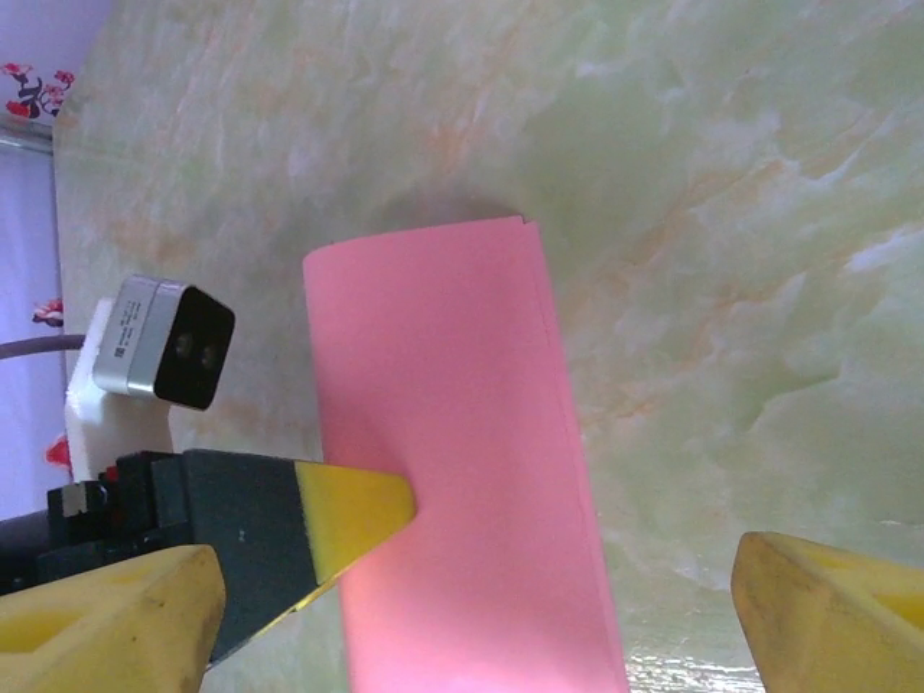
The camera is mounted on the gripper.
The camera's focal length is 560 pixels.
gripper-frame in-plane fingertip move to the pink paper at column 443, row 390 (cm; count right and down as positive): -1, 2
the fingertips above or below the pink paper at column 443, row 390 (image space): below
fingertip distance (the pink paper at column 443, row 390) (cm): 10
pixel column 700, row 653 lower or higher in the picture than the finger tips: lower
